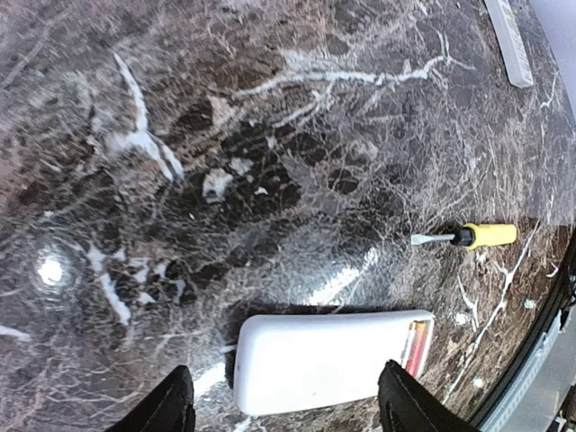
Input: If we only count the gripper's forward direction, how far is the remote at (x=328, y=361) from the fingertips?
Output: Around 4.0 cm forward.
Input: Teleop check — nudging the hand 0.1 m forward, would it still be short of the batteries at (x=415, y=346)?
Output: no
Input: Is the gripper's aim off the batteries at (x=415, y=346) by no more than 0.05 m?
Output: no
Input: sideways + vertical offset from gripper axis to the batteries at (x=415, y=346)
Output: You'd move 8.7 cm right and 6.5 cm down.
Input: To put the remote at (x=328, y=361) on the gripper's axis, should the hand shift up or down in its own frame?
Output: It's down.
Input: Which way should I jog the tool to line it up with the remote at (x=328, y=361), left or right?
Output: Looks like right.
